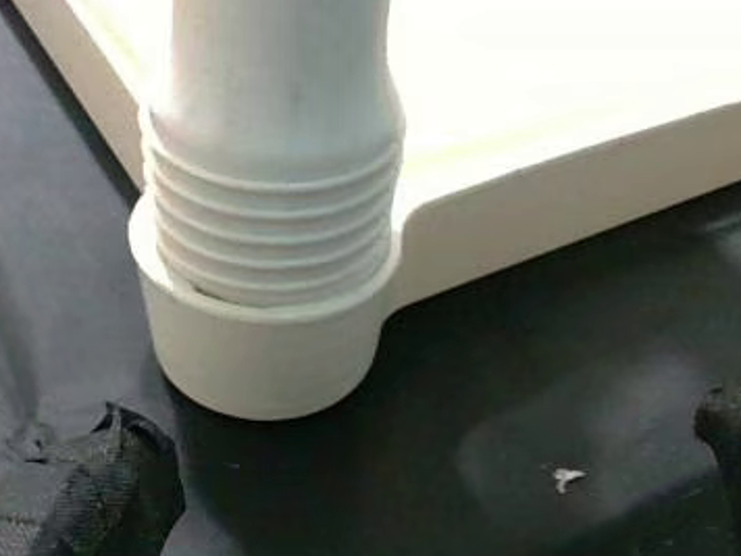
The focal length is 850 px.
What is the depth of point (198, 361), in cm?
18.4
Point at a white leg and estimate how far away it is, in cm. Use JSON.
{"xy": [263, 248], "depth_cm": 15.5}
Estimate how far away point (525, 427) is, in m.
0.205
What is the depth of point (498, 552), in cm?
18.3
